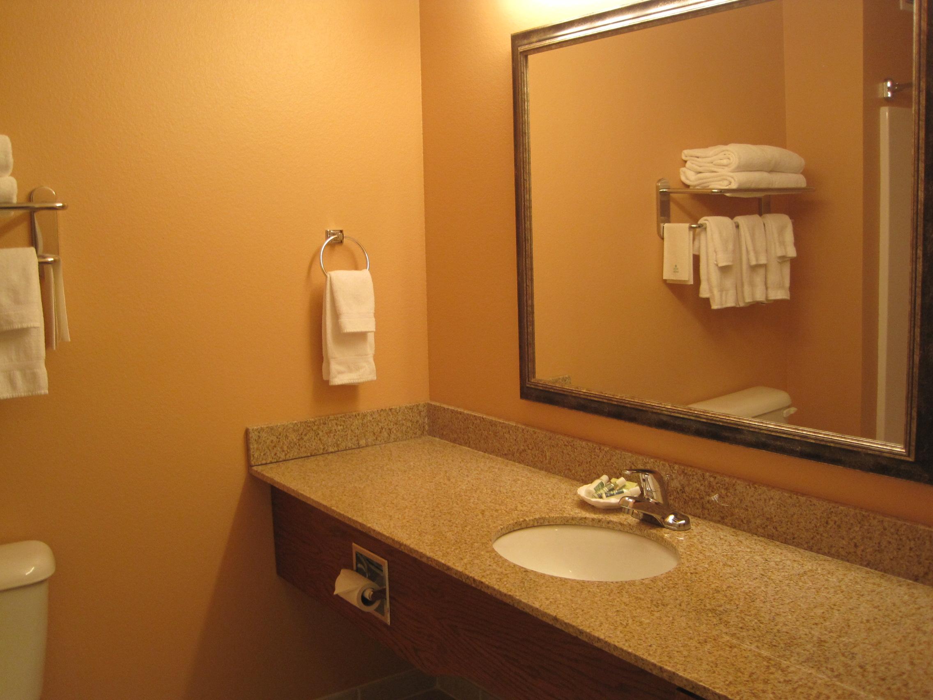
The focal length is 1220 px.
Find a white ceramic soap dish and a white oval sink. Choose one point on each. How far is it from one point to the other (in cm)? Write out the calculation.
White ceramic soap dish: pixel (608, 500), depth ≈ 278.2 cm
White oval sink: pixel (586, 553), depth ≈ 274.9 cm
Gap in the image plane ≈ 12.6 cm
Depth gap = 278.2 − 274.9 = 3.3 cm
Straight-line distance = √(gap in the image plane² + depth gap²) = √(12.6² + 3.3²) = 13.0 cm
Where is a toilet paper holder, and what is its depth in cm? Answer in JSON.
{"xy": [366, 582], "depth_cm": 285.2}
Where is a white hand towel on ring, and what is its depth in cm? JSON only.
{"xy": [349, 316], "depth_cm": 324.7}
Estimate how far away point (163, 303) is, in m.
3.06
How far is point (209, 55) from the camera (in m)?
3.09
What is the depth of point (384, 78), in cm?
341.7
